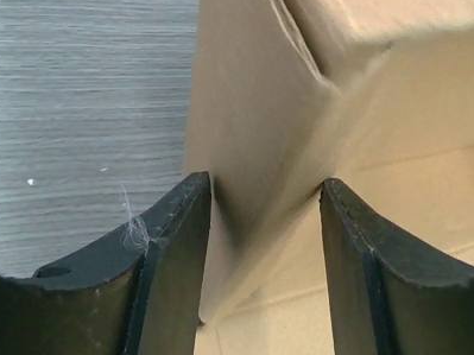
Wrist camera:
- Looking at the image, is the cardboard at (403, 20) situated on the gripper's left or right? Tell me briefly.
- To line up with the cardboard at (403, 20), the gripper must shift right.
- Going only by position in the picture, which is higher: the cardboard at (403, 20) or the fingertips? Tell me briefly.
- In the picture, the cardboard at (403, 20) appears higher than the fingertips.
